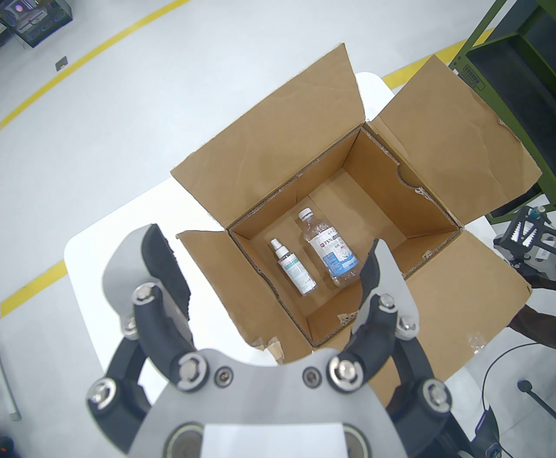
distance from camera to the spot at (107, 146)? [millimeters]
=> 1312 millimeters.
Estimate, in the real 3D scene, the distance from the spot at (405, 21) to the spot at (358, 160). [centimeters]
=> 165.6 centimeters.
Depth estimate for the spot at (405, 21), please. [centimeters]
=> 124.0 centimeters.
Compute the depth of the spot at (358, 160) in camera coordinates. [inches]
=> 16.6 inches.
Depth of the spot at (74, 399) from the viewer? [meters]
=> 1.092 meters.
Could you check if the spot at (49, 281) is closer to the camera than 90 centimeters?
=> No.
